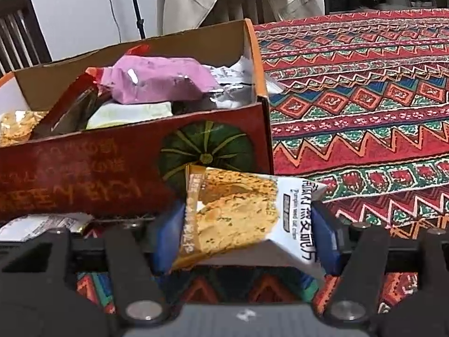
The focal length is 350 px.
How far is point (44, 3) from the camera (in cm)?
113.0
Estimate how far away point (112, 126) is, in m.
0.181
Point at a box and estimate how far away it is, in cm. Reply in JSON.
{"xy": [124, 170], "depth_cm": 19.6}
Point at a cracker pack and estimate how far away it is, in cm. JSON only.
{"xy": [240, 218], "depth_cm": 13.1}
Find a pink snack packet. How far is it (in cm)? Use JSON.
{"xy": [136, 80], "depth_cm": 21.0}
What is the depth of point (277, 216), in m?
0.130
